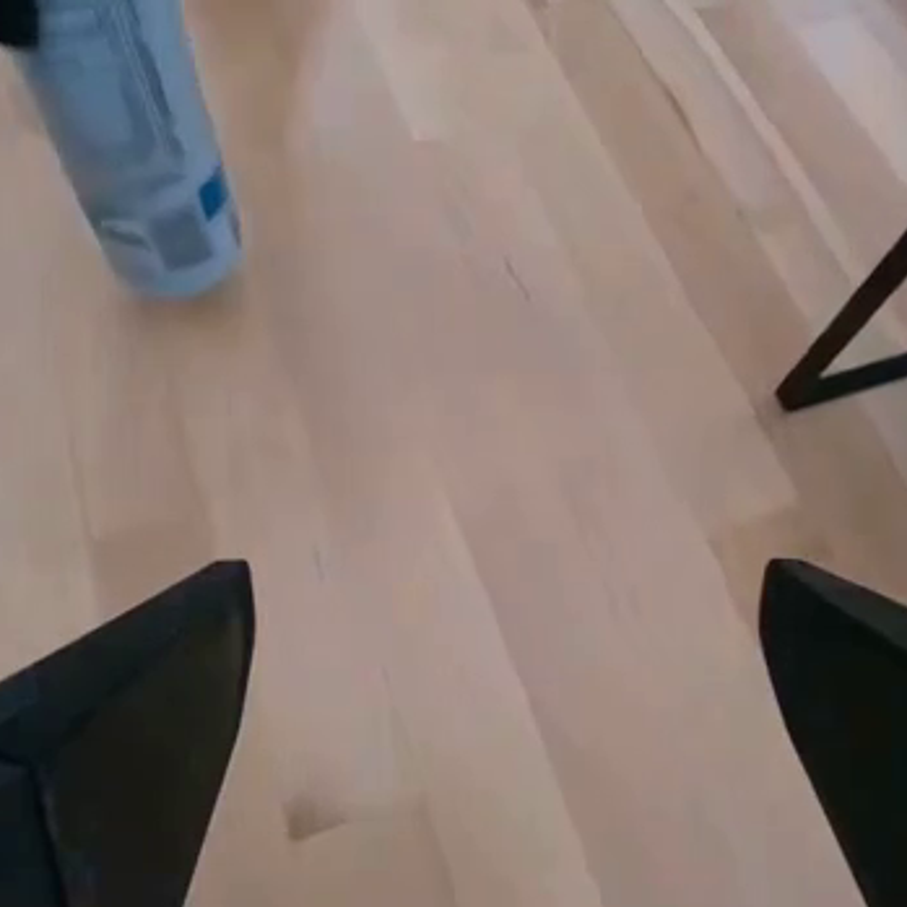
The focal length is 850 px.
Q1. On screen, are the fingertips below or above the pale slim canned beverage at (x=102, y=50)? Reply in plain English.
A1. In the picture, the fingertips are below the pale slim canned beverage at (x=102, y=50).

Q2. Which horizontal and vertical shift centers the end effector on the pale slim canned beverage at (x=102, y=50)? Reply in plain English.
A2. Needs 116 mm left and 86 mm up to point at the pale slim canned beverage.

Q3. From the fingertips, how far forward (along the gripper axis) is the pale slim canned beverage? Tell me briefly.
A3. Roughly 204 mm ahead of the tips.

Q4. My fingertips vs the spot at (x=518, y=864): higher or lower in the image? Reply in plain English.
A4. The fingertips are higher in the image.

